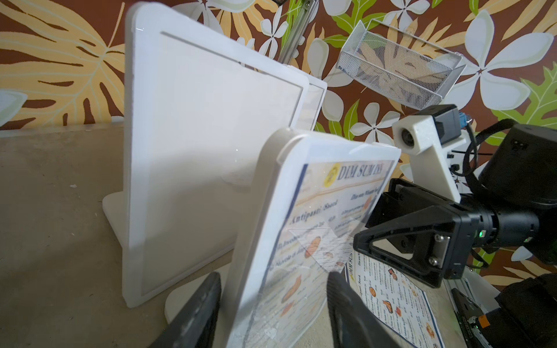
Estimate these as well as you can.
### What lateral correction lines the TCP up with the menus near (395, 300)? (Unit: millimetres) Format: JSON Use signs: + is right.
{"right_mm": 215}

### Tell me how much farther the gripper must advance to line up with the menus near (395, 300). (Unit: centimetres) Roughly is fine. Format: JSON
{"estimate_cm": 15}

